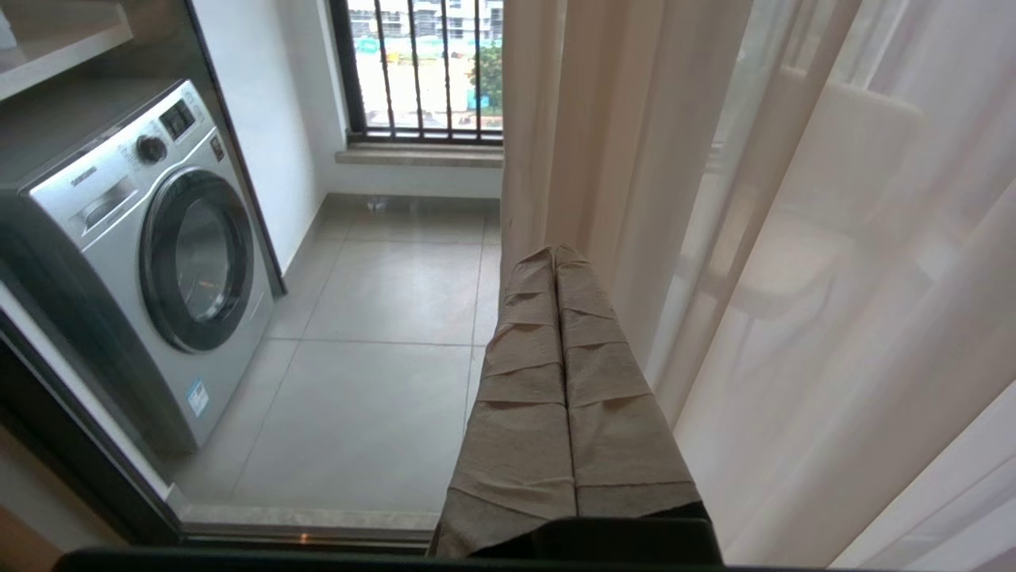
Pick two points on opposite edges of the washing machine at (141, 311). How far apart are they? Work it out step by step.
True size ≈ 88.0 cm
Edge pixels: (95, 80), (170, 451)
Apparent size = √((170 - 95)² + (451 - 80)²) = 379 px
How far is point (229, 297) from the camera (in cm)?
137.6
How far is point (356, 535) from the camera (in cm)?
117.6
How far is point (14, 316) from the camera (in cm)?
76.8
